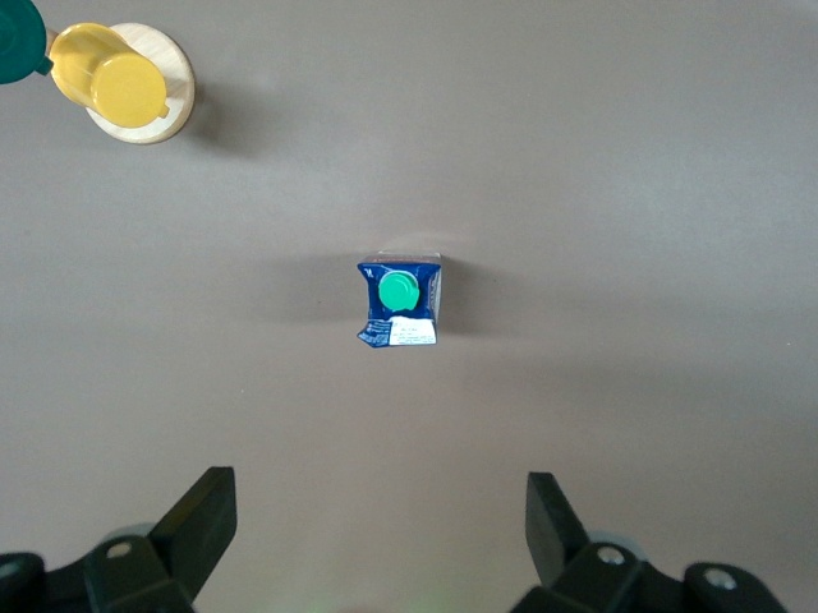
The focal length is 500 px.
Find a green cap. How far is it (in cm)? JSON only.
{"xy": [399, 290], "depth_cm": 40.8}
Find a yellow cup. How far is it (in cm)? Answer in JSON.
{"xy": [97, 70], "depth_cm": 42.2}
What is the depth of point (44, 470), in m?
0.659
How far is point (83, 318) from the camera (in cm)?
62.4
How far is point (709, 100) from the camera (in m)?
0.560
